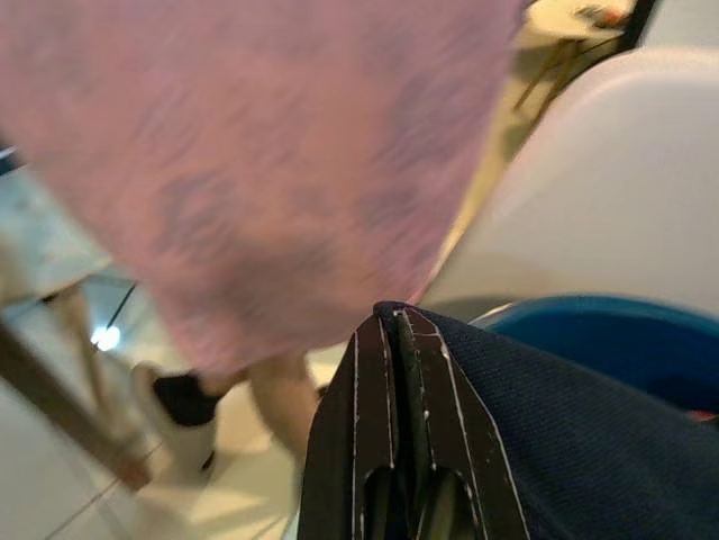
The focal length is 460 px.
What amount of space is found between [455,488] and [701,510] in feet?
0.30

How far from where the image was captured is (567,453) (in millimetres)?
100

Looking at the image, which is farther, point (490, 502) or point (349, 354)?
point (349, 354)

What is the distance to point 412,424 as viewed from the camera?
7.3cm

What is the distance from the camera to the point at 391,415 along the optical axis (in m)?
0.07

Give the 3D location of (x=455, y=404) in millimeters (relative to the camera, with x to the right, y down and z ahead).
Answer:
(15, 23, 74)

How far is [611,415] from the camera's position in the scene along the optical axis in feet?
0.36

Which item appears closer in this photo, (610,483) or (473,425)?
(473,425)

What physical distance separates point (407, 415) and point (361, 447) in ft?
0.05

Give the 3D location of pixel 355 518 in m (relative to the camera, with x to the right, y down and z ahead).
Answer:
(-0.001, 0.036, 0.065)

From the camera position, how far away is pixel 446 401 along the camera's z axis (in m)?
0.07

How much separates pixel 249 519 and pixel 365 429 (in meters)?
0.87

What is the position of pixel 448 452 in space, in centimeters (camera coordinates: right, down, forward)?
(1.2, 2.7, 6.5)

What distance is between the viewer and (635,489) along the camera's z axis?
0.10 m

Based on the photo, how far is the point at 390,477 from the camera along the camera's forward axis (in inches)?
2.49

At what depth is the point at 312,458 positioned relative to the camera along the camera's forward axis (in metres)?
0.07

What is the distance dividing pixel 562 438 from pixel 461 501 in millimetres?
50

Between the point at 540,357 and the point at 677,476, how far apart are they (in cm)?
4.2

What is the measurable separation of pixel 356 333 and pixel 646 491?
7.7 centimetres

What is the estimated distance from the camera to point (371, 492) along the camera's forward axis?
0.06 meters
